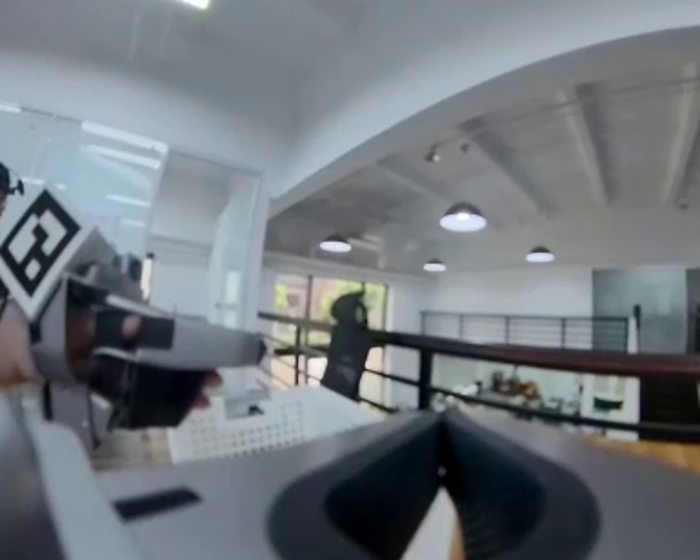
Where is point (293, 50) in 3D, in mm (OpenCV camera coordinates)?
(-755, -2370, 2487)

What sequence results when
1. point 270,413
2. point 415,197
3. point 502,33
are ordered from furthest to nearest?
point 415,197 > point 502,33 > point 270,413

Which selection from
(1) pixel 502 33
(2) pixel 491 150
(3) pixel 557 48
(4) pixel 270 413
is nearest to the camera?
(4) pixel 270 413

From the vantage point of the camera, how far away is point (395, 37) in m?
1.643

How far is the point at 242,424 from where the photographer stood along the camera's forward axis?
422 millimetres

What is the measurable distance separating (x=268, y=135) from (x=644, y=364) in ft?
11.154

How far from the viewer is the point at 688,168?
1873mm

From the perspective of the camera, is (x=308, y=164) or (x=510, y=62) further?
(x=308, y=164)

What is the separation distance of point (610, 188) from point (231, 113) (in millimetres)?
6072

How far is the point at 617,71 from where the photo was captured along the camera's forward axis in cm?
57.3

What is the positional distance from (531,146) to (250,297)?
4312 mm

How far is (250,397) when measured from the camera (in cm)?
44.2

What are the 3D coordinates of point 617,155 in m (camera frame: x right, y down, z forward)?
(3.956, -2.043, 2.639)

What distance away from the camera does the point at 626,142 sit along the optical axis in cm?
231.9

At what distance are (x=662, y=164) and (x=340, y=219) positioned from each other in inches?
263.60

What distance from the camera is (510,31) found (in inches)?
33.75

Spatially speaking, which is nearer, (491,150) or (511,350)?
(511,350)

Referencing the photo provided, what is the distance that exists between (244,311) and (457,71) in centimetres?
255.6

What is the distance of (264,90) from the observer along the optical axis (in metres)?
2.752

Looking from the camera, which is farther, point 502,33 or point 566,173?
point 566,173

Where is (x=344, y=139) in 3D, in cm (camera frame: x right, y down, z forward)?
(-8.0, -99.7, 187.2)

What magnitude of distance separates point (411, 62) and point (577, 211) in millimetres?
5492

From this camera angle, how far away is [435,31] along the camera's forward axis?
1.300 m
